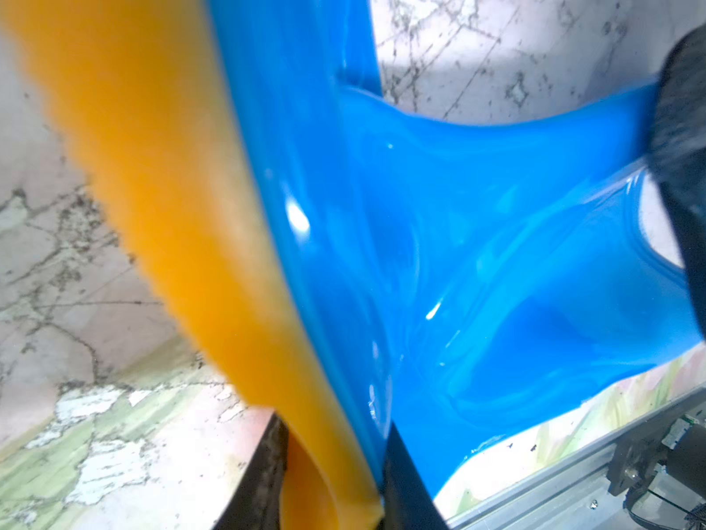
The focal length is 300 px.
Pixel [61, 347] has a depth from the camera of 9 centimetres.
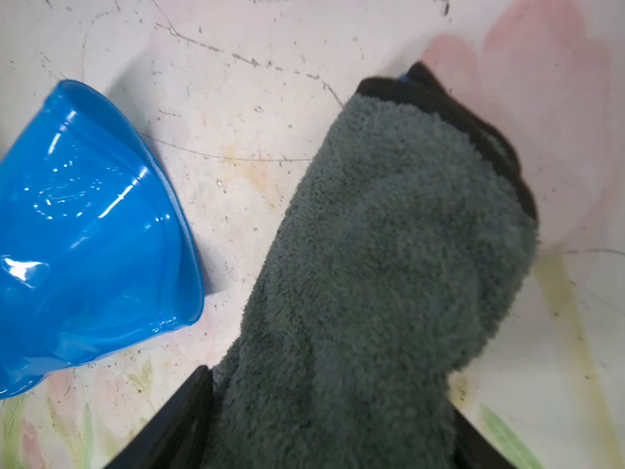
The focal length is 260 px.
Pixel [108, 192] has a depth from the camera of 18 centimetres.
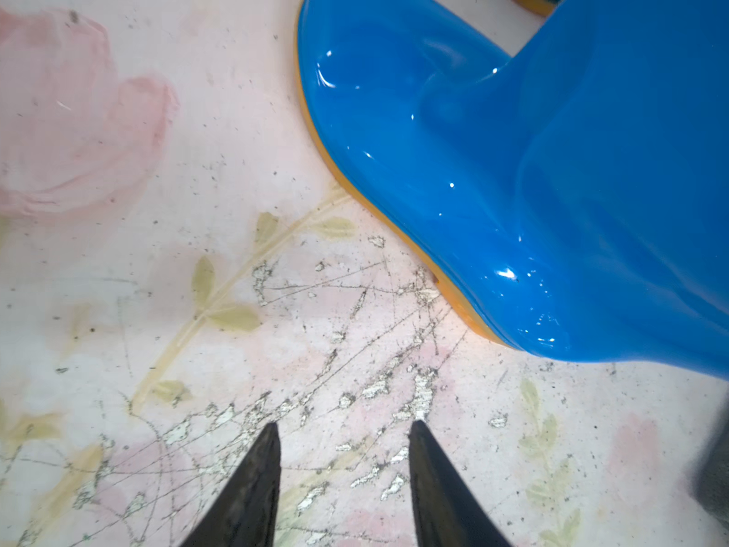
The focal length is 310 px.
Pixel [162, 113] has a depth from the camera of 17 centimetres.
